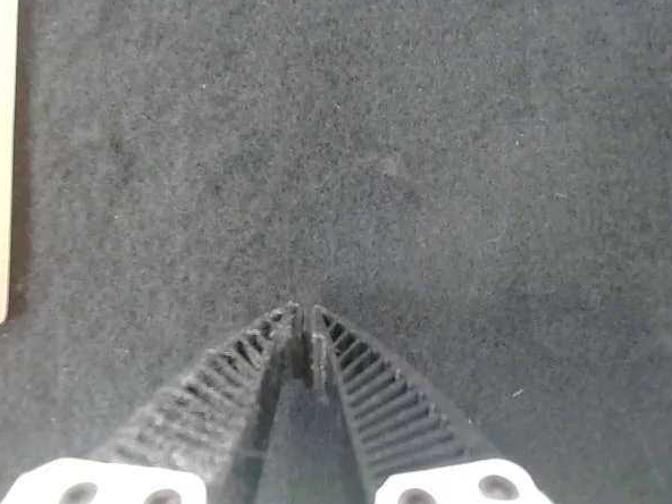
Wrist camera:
Looking at this photo, what's the depth of the surface at (465, 261)?
a. 41.4 centimetres
b. 25.2 centimetres
c. 15.3 centimetres
Answer: c
Estimate the true distance between the surface at (465, 261) and the surface at (488, 366).
a. 3.1 centimetres
b. 1.6 centimetres
Answer: a
Can you tell how far the surface at (532, 455) is from the camera?
a. 15.2 centimetres
b. 7.1 centimetres
Answer: a
Quick one: depth of the surface at (655, 110)?
a. 15.3 centimetres
b. 33.5 centimetres
Answer: a
distance camera the surface at (488, 366)
a. 24.3 centimetres
b. 15.3 centimetres
c. 9.6 centimetres
Answer: b
Tell me how far into the scene the surface at (1, 209) sits, measured from the camera.
a. 14.7 centimetres
b. 8.2 centimetres
c. 26.5 centimetres
d. 4.5 centimetres
Answer: a
